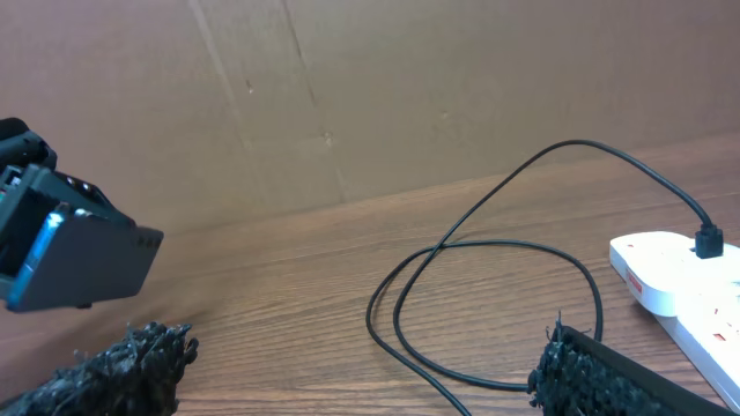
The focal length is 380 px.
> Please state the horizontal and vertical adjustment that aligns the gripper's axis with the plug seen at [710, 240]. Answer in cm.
Right 23.6 cm and down 5.7 cm.
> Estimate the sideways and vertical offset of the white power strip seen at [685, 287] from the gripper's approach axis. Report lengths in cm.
Right 21.9 cm and down 8.6 cm.
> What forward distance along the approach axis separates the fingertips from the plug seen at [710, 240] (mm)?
153 mm.
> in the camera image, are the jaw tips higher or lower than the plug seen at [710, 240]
Lower.
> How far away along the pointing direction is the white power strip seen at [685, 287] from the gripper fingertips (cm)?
14.0 cm.
